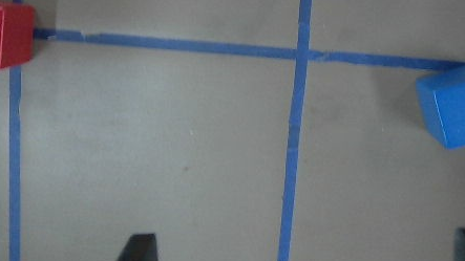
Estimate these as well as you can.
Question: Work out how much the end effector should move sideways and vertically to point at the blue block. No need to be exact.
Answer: Move 14 cm to the right and 1 cm up.

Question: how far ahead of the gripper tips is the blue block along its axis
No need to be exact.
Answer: 21 cm or so.

